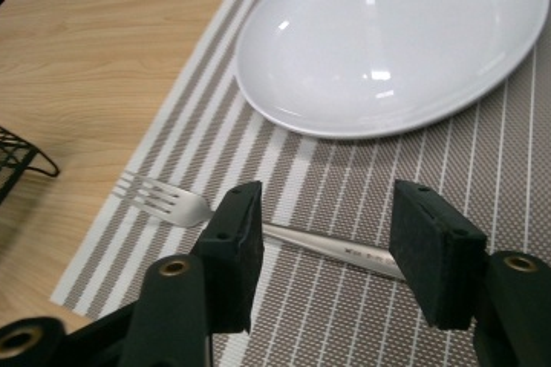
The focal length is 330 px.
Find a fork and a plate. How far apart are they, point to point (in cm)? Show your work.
Fork: at (164, 202), depth ≈ 22.6 cm
Plate: at (391, 58), depth ≈ 22.0 cm
Difference in the image plane ≈ 18.0 cm
Depth difference = 22.6 - 22.0 = 0.6 cm
Total distance = sqrt(difference in the image plane^2 + depth difference^2) = sqrt(18.0^2 + 0.6^2) = 18.0 cm
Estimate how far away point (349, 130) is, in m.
0.184
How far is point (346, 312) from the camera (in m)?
0.157
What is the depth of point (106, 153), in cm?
27.4
